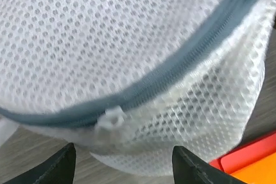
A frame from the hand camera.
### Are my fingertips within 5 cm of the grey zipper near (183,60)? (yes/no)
No.

